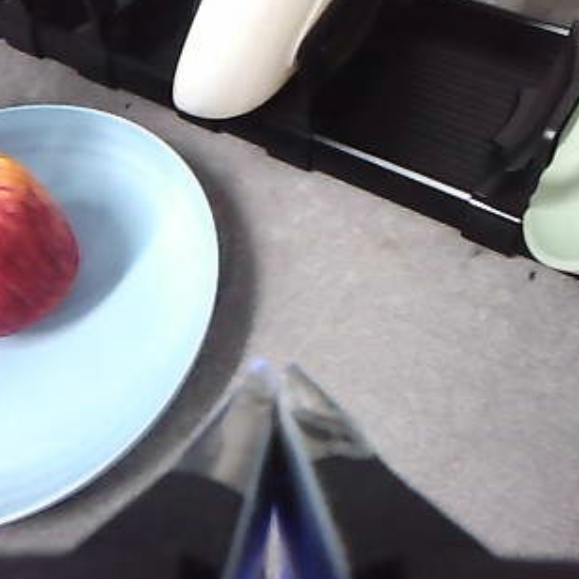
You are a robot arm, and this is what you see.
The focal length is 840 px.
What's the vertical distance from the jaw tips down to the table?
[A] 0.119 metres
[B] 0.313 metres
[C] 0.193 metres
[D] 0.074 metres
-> C
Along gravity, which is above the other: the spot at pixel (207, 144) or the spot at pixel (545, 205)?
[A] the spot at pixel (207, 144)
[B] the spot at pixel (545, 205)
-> B
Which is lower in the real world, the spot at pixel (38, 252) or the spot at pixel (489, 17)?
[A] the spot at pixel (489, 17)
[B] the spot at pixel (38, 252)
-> A
